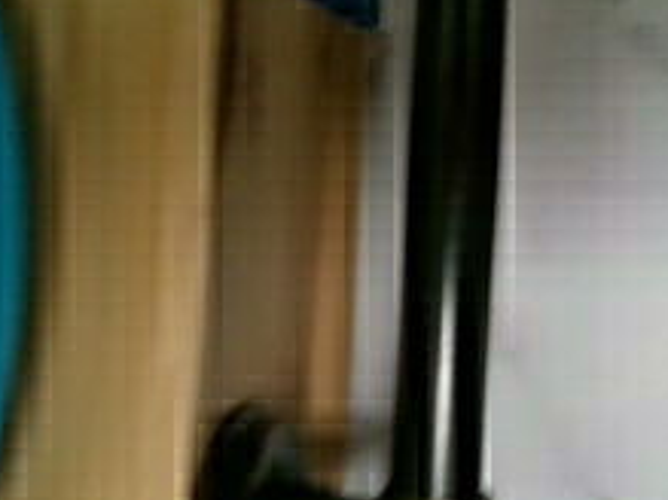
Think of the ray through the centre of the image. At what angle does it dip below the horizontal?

75°.

